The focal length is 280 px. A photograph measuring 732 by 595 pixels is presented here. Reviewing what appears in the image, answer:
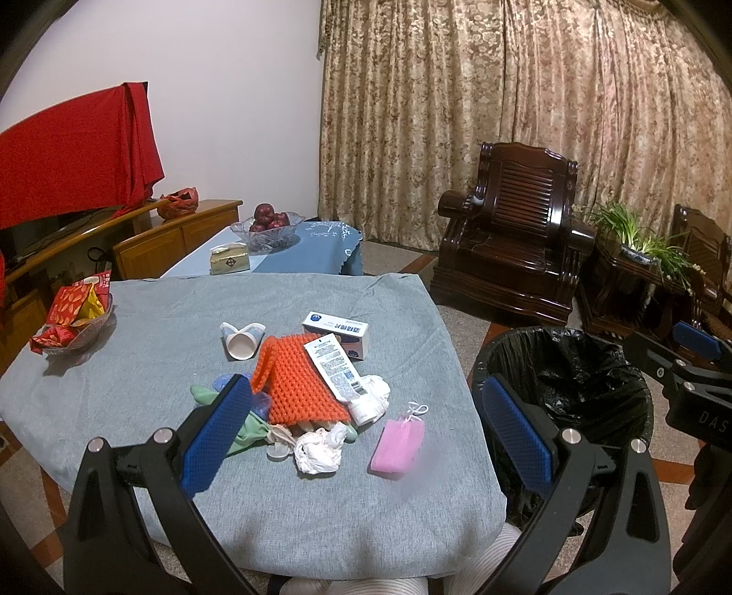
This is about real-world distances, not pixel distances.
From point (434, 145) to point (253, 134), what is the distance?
1.441 meters

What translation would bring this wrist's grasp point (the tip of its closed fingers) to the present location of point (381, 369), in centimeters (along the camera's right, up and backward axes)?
(2.2, -7.3, -30.4)

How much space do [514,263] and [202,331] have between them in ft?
4.354

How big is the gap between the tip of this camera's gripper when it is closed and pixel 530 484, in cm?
8.7

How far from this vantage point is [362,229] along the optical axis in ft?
8.450

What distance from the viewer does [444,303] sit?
159.1 cm

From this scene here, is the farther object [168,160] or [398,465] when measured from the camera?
[168,160]

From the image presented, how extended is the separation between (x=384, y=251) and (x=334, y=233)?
4.311 feet

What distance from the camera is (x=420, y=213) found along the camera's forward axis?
2.292 metres

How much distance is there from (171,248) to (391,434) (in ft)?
4.696

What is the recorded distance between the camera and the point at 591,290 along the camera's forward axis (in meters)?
1.364

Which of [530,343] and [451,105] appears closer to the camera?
[530,343]

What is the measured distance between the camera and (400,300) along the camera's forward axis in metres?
0.604

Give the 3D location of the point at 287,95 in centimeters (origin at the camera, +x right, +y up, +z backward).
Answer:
(-70.2, 177.8, -188.9)

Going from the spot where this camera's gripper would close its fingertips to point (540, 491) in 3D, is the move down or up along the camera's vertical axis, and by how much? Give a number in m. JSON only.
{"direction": "down", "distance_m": 0.021}

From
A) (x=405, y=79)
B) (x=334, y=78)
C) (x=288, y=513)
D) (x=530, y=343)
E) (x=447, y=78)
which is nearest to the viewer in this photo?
(x=288, y=513)

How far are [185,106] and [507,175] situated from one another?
2.219m

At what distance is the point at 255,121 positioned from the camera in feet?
5.763

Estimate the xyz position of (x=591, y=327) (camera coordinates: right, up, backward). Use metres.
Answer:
(1.307, -0.158, -1.259)

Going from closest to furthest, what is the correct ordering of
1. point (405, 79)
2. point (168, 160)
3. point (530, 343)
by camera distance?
1. point (530, 343)
2. point (168, 160)
3. point (405, 79)

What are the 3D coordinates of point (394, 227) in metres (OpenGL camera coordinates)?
(0.232, 0.653, -2.456)

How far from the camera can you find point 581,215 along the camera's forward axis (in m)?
1.459

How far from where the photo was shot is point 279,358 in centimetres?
37.2

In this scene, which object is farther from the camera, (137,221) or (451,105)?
(451,105)

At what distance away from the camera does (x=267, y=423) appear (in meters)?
0.306

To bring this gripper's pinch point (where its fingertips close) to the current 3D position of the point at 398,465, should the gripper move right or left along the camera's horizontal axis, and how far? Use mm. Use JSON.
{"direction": "right", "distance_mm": 33}

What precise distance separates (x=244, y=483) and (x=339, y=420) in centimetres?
14.2
